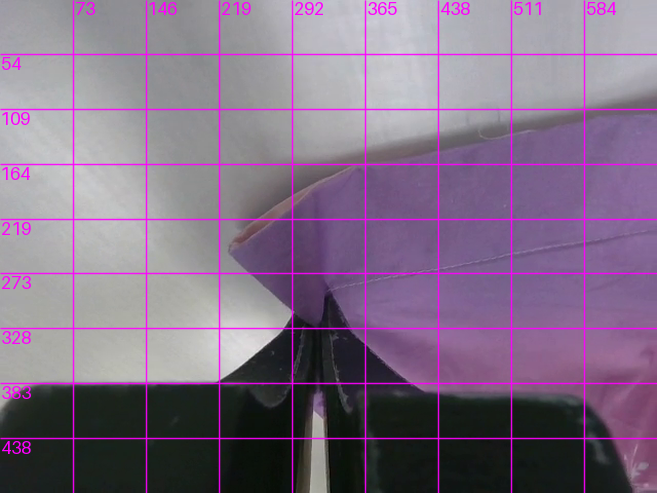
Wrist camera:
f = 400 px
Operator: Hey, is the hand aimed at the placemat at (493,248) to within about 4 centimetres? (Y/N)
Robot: N.
